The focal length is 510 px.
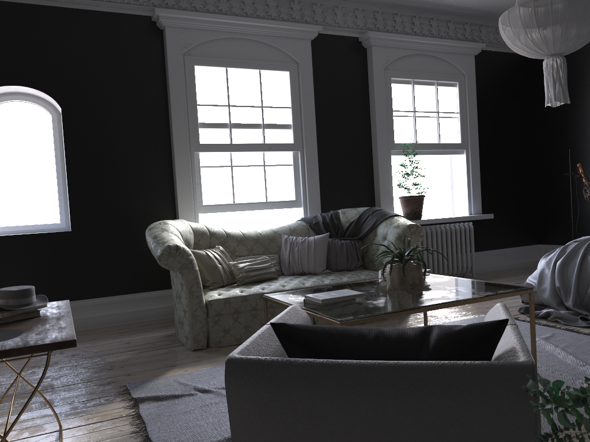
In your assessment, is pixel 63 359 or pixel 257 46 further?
pixel 257 46

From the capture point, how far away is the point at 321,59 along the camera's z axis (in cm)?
675

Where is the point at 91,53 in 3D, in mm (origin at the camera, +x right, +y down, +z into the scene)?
(-2213, -1936, 5550)

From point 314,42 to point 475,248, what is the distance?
3.94 metres

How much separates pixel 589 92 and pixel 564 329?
4.82m

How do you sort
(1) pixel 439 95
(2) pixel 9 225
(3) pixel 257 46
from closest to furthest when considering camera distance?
(2) pixel 9 225 → (3) pixel 257 46 → (1) pixel 439 95

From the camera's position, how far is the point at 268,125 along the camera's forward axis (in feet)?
20.8

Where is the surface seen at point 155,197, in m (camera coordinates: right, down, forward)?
(-1.60, -0.39, 5.86)

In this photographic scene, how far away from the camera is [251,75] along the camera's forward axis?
6248 millimetres

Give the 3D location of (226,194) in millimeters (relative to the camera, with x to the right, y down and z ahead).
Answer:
(-827, -442, 6191)

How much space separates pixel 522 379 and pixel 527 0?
3.58 metres

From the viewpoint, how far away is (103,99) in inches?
221

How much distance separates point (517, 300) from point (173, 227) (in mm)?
3803

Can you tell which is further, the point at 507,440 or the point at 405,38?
the point at 405,38

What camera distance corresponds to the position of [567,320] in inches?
179

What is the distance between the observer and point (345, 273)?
548 cm

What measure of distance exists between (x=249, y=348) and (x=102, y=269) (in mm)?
4698

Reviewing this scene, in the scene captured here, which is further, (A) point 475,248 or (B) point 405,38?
(A) point 475,248

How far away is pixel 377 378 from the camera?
116 centimetres

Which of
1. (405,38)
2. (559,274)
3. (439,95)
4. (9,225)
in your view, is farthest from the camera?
(439,95)

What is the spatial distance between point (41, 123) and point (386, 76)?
14.5 ft

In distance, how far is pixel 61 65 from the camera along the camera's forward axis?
543 centimetres

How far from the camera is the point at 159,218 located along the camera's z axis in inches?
232
